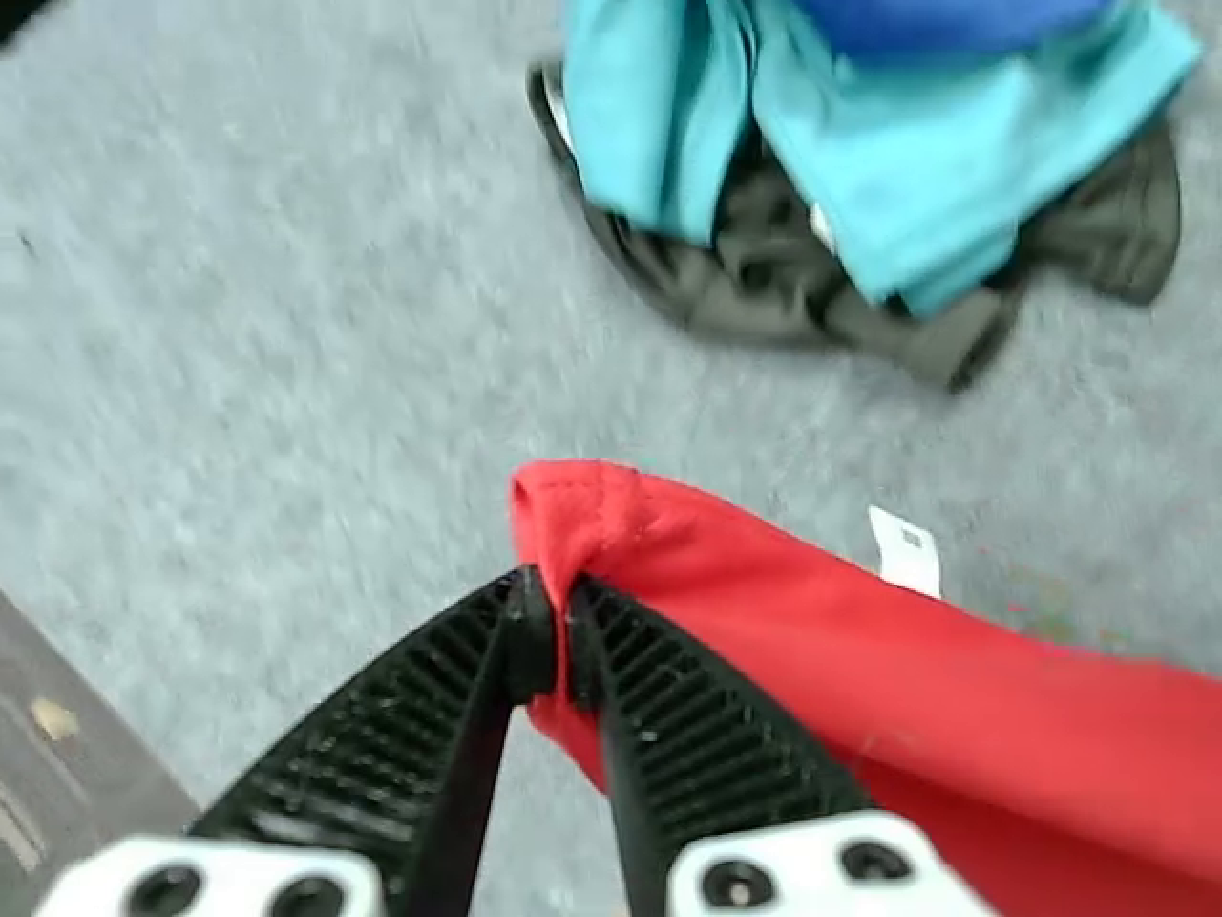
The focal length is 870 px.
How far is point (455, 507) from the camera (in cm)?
30.3
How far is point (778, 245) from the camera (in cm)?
28.4
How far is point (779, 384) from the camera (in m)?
0.287
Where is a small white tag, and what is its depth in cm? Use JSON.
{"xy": [907, 551], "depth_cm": 26.8}
